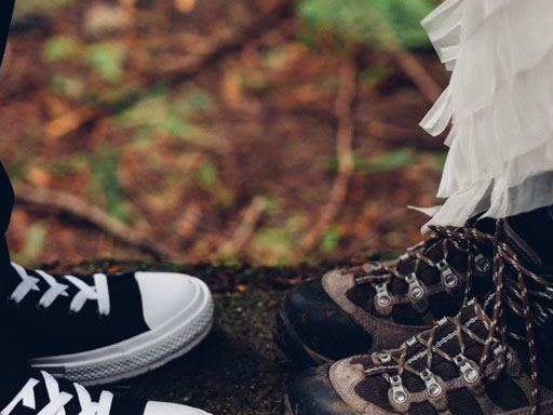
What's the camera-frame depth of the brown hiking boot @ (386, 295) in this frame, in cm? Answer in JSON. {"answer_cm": 97.6}
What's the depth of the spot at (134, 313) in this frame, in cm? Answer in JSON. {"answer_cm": 102.4}
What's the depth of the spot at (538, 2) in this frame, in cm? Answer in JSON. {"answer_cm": 70.6}
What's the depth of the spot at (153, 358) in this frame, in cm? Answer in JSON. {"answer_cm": 103.1}
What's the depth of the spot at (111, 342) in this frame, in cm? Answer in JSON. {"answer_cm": 101.8}
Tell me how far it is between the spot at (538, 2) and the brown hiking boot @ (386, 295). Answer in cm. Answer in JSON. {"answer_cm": 33.9}
